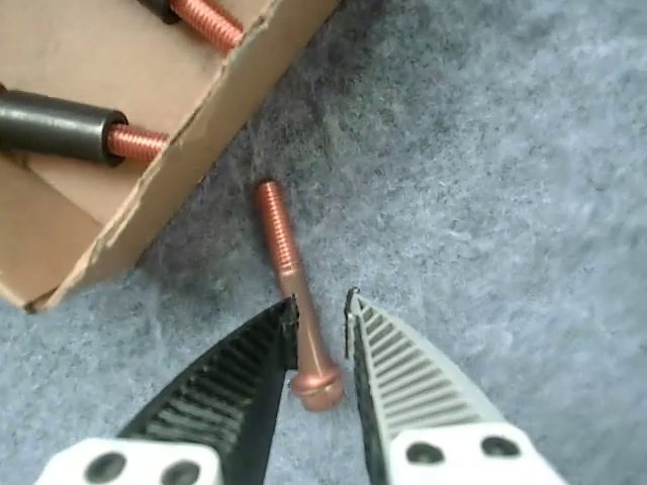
the loose bolt seen at (288, 263) depth: 153 mm
estimated depth of the cardboard box seen at (152, 193): 117 mm
the point at (566, 43) z distance from camera: 140 mm
lens-to-point at (361, 439) distance: 165 mm
the point at (472, 211) distance from lens: 150 mm
Distance (the loose bolt seen at (288, 263), the cardboard box seen at (152, 193)): 52 mm
the point at (226, 112) camera range: 121 mm
